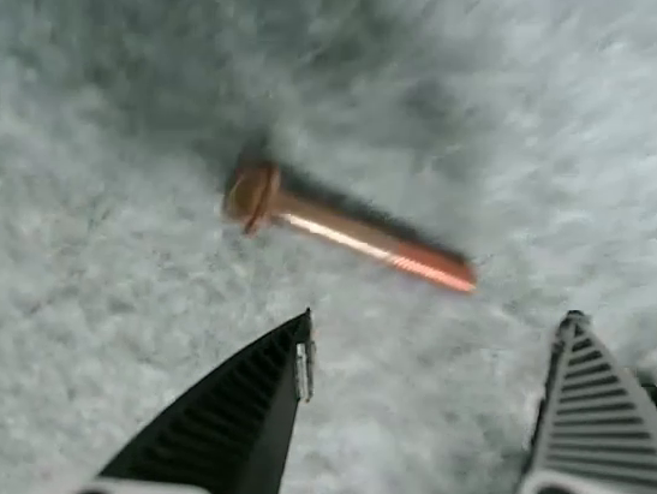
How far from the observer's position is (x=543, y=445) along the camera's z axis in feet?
0.272

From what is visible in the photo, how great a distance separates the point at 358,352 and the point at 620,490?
0.107 metres

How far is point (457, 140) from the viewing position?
16.7 cm

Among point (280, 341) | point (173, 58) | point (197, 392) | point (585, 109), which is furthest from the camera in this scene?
point (585, 109)

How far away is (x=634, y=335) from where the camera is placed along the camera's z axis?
192 millimetres

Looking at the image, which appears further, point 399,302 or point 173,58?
point 399,302

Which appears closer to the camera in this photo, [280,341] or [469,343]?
[280,341]

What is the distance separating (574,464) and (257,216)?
10.3cm

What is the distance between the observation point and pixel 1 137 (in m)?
0.144

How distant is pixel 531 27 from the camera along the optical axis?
165 mm

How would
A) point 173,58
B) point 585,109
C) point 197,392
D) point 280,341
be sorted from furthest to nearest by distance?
point 585,109
point 173,58
point 280,341
point 197,392

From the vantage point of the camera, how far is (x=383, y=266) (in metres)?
0.170

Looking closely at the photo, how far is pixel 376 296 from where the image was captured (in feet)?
0.563

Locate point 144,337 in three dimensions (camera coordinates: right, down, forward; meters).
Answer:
(-0.054, 0.027, 0.161)

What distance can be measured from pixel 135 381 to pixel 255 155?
0.251ft

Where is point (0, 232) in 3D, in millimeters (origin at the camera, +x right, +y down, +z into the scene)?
(-89, -4, 148)

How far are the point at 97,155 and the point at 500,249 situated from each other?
12.5 cm

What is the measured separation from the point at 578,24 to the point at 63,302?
6.86 inches

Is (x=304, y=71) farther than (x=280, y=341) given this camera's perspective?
Yes

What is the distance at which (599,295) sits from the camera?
0.186 meters

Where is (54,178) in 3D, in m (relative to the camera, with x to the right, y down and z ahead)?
(-0.074, -0.019, 0.148)

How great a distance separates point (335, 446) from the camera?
180 millimetres

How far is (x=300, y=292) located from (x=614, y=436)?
0.100 metres
